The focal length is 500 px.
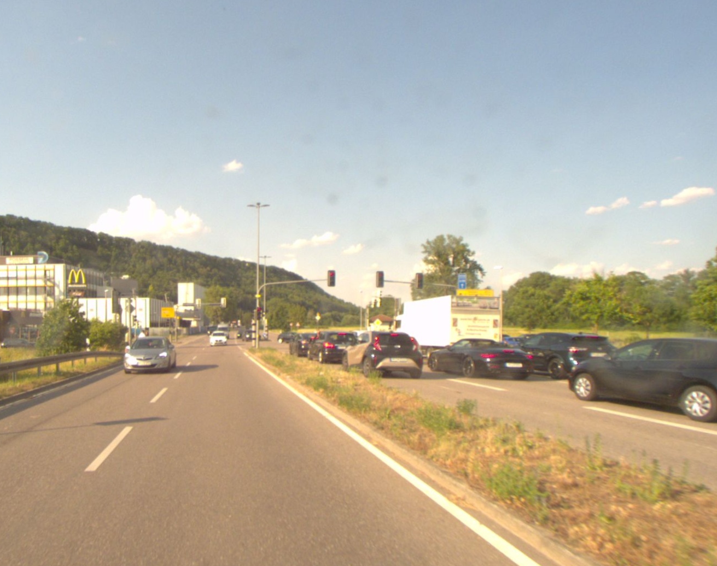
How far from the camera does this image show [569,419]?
33.7 ft

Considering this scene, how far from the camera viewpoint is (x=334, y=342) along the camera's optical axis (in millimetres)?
22715

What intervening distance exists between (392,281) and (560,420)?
32.9 metres

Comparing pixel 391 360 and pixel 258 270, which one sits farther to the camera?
pixel 258 270

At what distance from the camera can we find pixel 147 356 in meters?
17.4

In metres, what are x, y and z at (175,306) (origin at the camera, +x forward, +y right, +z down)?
(64.73, -25.33, 2.93)

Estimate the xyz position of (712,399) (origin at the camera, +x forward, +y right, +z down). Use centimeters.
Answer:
(983, 548, 198)

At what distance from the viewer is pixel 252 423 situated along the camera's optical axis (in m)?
8.56

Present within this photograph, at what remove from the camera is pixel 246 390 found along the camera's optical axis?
42.8 feet

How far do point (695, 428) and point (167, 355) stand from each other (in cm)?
1502

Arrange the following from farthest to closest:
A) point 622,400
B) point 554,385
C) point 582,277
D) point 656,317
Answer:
point 656,317 → point 582,277 → point 554,385 → point 622,400

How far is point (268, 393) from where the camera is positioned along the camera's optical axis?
40.5 ft

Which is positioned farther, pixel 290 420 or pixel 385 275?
pixel 385 275

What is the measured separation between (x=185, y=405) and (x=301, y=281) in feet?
101

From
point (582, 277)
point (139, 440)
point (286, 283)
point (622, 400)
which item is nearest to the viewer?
point (139, 440)

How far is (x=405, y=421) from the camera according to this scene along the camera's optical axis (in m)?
8.51

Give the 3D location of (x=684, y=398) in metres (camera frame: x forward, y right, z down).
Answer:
(10.35, 5.38, 2.08)

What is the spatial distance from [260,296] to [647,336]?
42.7m

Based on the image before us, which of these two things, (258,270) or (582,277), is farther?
(582,277)

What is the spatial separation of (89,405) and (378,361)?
27.6 feet

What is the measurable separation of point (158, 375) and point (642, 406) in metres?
14.6

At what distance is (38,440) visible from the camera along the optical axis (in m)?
6.74

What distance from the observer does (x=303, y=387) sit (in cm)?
1249
